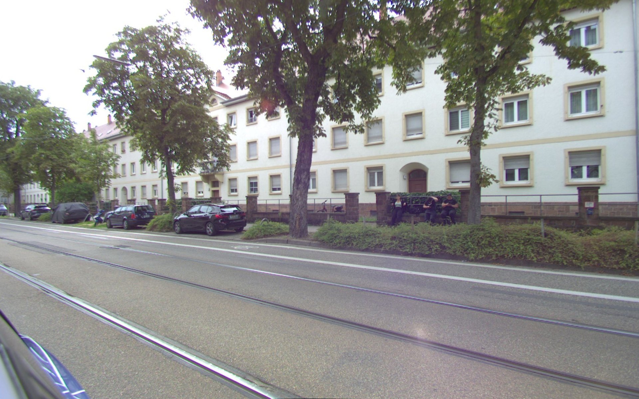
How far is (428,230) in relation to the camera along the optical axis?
941cm

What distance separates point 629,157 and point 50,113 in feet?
139

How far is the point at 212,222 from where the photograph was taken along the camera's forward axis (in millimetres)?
14798

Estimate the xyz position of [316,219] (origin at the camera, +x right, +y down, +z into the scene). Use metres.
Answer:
(0.10, 1.07, 17.06)

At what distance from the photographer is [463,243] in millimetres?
8344

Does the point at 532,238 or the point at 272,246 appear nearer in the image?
the point at 532,238

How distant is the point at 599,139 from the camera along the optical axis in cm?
1497

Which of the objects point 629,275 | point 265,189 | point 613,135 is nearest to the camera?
point 629,275

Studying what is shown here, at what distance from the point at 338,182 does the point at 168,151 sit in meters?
11.2

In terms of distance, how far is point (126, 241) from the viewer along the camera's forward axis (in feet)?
41.9

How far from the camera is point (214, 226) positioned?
576 inches

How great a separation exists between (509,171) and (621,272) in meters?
12.5

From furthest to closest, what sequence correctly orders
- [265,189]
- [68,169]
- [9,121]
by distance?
[9,121] > [68,169] > [265,189]

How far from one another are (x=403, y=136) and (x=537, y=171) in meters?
7.31

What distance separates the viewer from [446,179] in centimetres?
1903

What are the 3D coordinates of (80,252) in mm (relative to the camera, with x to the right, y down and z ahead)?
(-6991, 1570, 9895)

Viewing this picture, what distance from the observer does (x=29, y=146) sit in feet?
96.3

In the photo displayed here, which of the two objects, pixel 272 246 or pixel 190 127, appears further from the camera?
pixel 190 127

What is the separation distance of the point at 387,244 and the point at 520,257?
10.5ft

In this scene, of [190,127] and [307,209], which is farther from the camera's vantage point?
[190,127]

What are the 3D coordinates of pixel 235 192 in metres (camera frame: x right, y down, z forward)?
(-7.36, -0.56, 30.73)

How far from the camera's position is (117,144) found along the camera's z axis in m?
45.3

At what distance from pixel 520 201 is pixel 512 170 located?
173cm
